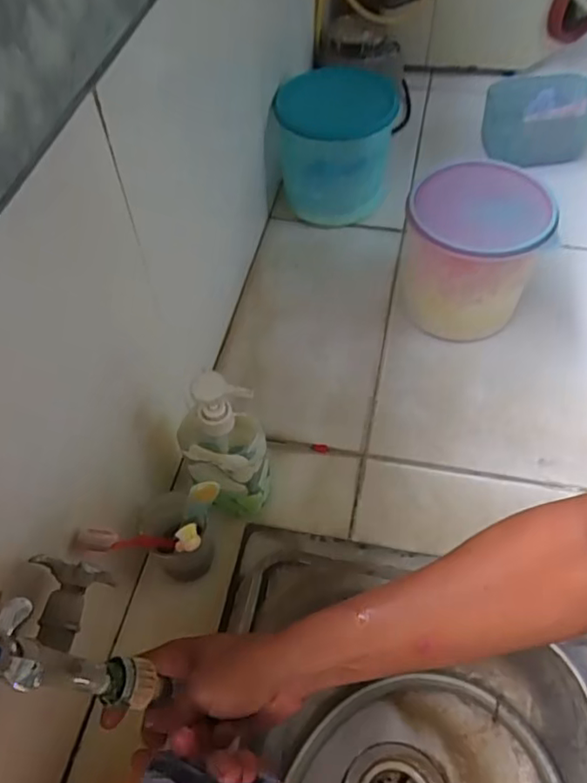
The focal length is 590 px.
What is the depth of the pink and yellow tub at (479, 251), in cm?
74.4
